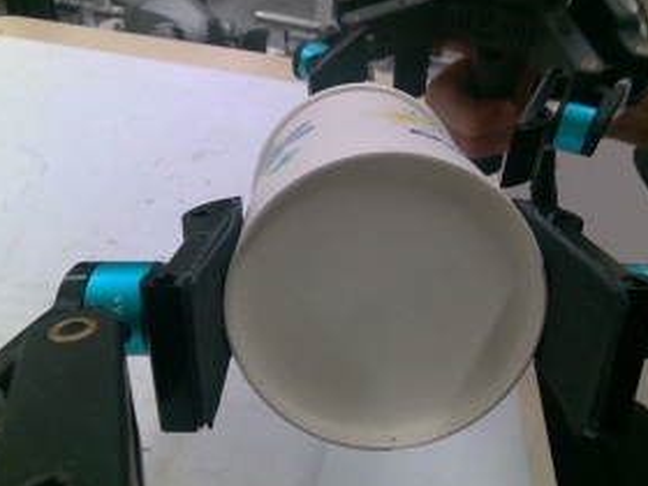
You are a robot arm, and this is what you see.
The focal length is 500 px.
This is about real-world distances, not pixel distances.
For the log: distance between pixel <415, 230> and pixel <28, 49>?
55.6 cm

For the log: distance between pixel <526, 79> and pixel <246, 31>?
192.8 cm

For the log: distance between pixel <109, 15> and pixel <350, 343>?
272.5 cm

